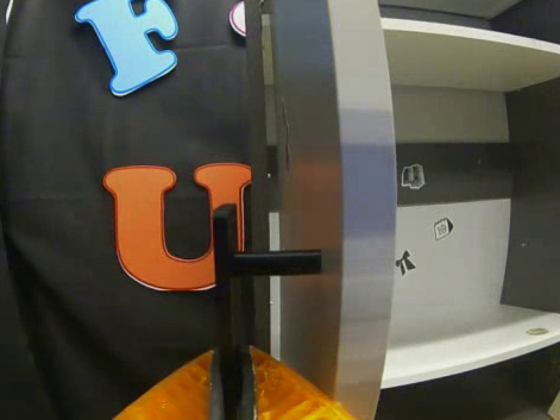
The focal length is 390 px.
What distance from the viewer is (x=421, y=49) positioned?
39.5 centimetres

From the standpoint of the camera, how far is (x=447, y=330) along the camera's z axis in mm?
590

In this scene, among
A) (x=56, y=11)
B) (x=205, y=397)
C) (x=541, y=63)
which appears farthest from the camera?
(x=56, y=11)

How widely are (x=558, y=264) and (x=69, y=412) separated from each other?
1.16 metres

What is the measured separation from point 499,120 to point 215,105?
592 mm

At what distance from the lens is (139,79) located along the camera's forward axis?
754 millimetres

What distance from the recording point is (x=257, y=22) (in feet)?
0.98

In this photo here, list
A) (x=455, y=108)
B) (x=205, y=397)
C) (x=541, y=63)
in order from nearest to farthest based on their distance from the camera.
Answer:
(x=205, y=397) < (x=541, y=63) < (x=455, y=108)

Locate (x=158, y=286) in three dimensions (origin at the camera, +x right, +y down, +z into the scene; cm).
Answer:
(-26.1, 19.2, 78.7)

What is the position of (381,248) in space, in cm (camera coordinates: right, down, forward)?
(2.8, 1.2, 10.3)

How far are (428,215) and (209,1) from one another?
0.71 metres

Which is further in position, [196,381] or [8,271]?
[8,271]

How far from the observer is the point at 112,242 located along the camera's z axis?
0.76 metres

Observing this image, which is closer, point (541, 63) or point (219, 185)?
point (541, 63)

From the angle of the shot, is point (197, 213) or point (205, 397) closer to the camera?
point (205, 397)

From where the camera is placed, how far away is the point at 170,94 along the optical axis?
770 millimetres

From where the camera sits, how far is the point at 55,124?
70.8cm

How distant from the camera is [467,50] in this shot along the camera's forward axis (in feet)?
1.27

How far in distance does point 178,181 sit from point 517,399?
0.87 meters

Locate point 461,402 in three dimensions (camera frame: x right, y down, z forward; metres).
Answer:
(0.358, 0.422, 0.586)

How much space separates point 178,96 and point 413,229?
0.57 metres

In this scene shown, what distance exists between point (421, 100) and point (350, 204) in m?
0.60

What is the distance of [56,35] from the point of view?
68.9 cm
